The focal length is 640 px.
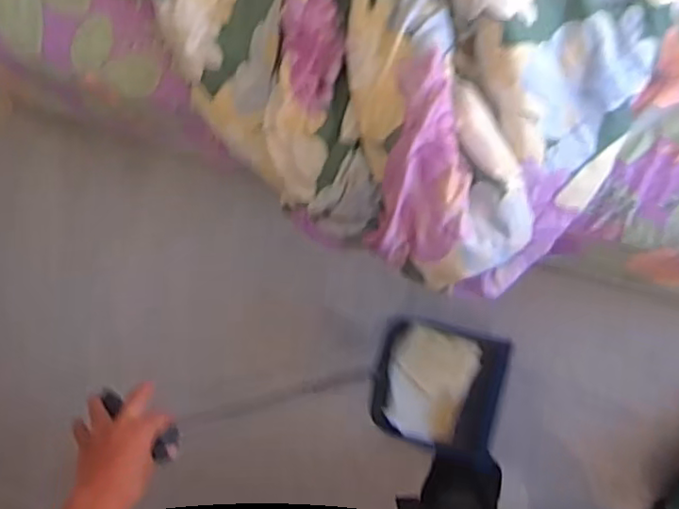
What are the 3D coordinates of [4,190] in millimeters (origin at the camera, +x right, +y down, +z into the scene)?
(-845, -160, 1624)

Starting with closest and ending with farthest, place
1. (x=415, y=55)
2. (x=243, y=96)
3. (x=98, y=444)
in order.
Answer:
1. (x=98, y=444)
2. (x=415, y=55)
3. (x=243, y=96)

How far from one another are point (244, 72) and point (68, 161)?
2.733 ft

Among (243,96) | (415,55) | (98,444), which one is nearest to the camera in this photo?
(98,444)

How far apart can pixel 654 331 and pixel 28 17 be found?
1.275 metres

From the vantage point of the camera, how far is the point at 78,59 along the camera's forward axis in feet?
3.329

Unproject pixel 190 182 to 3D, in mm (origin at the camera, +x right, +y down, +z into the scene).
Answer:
(-347, -167, 1495)

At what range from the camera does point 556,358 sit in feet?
4.559

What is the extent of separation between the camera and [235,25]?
91.0cm

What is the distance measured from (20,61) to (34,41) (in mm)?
46

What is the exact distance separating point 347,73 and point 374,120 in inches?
3.26

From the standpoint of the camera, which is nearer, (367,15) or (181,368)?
(367,15)

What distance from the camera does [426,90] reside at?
0.747 meters

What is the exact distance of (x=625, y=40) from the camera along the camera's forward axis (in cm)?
82.3

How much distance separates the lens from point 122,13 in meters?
0.990

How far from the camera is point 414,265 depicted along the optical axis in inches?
29.96

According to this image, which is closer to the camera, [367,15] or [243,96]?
[367,15]

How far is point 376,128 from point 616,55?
32.5cm

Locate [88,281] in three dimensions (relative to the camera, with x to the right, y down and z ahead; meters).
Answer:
(-0.616, 0.066, 1.578)

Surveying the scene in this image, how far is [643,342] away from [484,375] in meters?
0.384

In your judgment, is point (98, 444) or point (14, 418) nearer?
point (98, 444)

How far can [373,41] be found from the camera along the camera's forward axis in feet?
2.641

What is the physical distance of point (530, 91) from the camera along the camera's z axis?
80.6 centimetres
